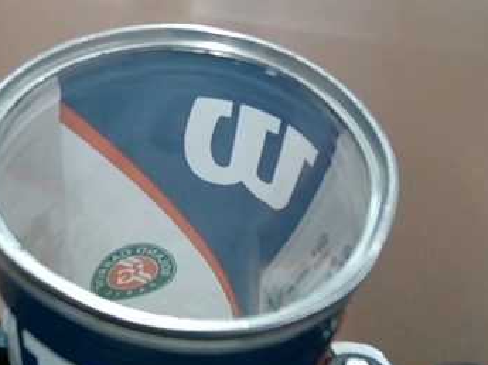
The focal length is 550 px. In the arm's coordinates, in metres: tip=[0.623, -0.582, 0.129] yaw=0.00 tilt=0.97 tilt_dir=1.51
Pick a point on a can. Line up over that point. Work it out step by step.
Can: at (181, 190)
Where the gripper would land: (159, 325)
Gap right in the picture: about 0.004 m
Gap up in the picture: about 0.017 m
Picture right, in the arm's axes = (cos(yaw), sin(yaw)) = (cos(0.00), sin(0.00)) = (1.000, 0.000)
Picture up, in the arm's axes = (-sin(yaw), cos(yaw)) = (0.000, 1.000)
Move = gap right * picture right + gap up * picture up = 0.004 * (1.000, 0.000) + 0.017 * (0.000, 1.000) = (0.004, 0.017) m
Target = tip + move = (0.623, -0.582) + (0.004, 0.017) = (0.627, -0.565) m
Length of the move = sqrt(0.004^2 + 0.017^2) = 0.017 m
Lined up already (within 0.02 m)? 0.017 < 0.02, so yes
